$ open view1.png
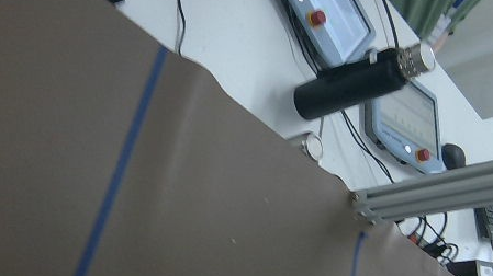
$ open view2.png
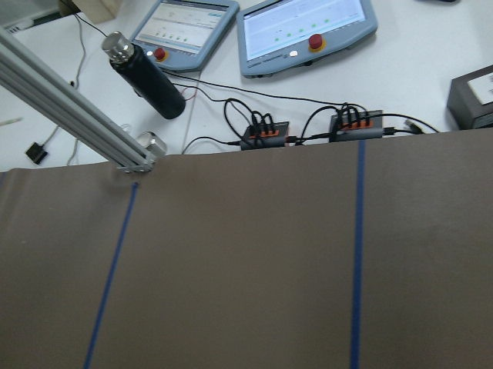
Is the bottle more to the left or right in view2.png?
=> left
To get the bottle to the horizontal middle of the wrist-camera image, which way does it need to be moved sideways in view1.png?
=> left
